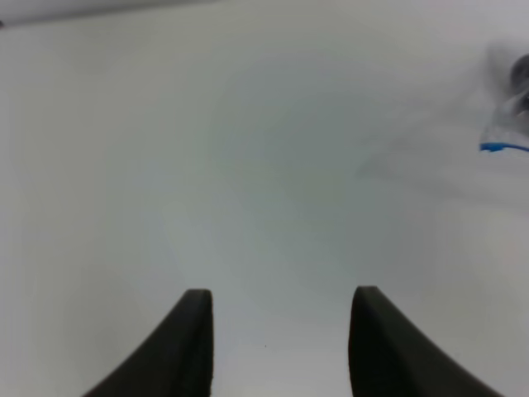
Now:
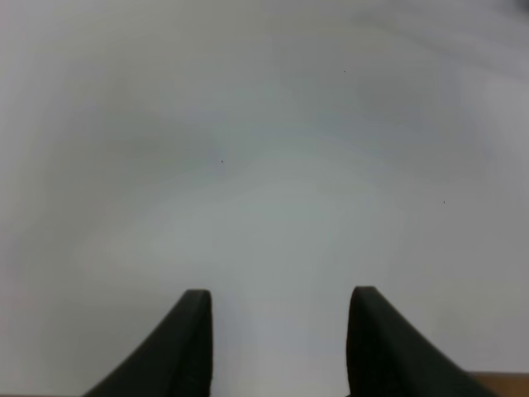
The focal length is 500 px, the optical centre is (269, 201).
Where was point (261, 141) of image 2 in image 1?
[308, 347]
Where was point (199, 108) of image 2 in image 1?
[249, 321]
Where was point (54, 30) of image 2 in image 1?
[111, 261]
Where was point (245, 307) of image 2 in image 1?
out of view
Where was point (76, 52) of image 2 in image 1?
[134, 282]
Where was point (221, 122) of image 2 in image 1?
[271, 333]
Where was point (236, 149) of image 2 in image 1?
[288, 360]
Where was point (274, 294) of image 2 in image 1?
out of view
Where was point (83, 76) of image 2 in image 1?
[145, 307]
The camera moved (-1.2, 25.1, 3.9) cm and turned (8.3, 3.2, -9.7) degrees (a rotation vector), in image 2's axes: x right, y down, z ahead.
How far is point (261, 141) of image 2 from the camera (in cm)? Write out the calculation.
Same point in image 1: (308, 347)
Lens distortion: small
Without the rotation = (308, 347) rotated by (-8.3, -3.2, 9.7) degrees = (249, 432)
Shift in y = 432 − 141 = 291 px
Pixels from centre = 432 − 201 = 231 px
Depth = (focal length × move down − pixels from centre × move ahead) / shift = (500 × 25.1 − 231 × 3.9) / 291 = (12550 − 900.9) / 291 = 11649.1 / 291 = 40.0 cm
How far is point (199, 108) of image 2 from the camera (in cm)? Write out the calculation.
Same point in image 1: (249, 321)
Lens distortion: small
Without the rotation = (249, 321) rotated by (-8.3, -3.2, 9.7) degrees = (192, 394)
Shift in y = 394 − 108 = 286 px
Pixels from centre = 394 − 201 = 193 px
Depth = (focal length × move down − pixels from centre × move ahead) / shift = (500 × 25.1 − 193 × 3.9) / 286 = (12550 − 752.7) / 286 = 11797.3 / 286 = 41.2 cm
